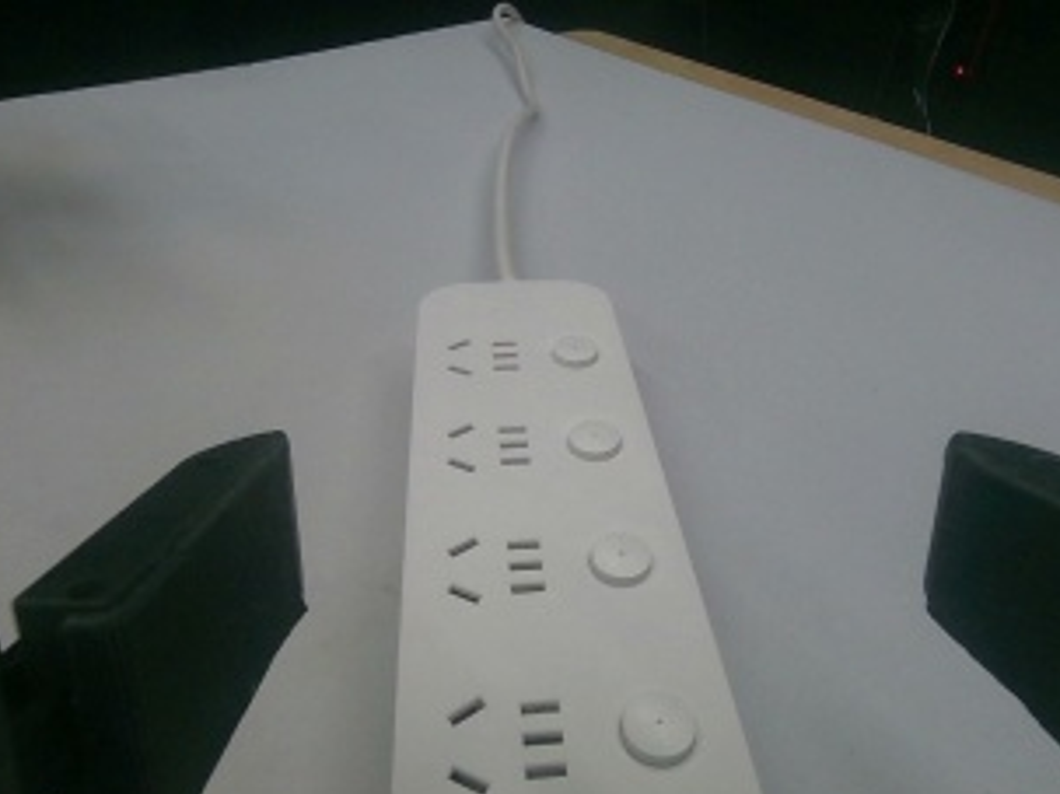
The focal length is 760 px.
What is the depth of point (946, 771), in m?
0.17
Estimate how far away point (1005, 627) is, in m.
0.08
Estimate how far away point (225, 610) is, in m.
0.07
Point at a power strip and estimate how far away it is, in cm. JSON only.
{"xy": [557, 578], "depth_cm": 17.4}
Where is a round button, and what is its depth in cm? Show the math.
Position in the image: (659, 729)
Edge pixels: (630, 705), (682, 757)
Size in the image = √((682 − 630)² + (757 − 705)²) = 74 px
Actual size ≈ 1.3 cm
Depth = focal length × actual size / size in the image = 760 × 1.3 / 74 = 13.4 cm
